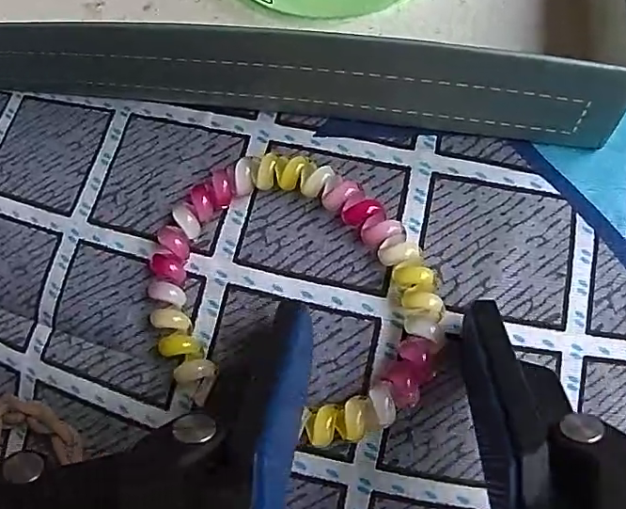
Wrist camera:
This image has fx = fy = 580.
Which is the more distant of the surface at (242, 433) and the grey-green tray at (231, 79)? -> grey-green tray at (231, 79)
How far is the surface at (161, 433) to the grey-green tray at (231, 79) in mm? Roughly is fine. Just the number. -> 88
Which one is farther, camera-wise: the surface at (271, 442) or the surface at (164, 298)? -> surface at (164, 298)
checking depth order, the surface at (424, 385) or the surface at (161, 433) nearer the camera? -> surface at (161, 433)
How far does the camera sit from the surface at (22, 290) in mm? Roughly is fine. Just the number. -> 143
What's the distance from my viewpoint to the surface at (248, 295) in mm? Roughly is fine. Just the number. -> 137
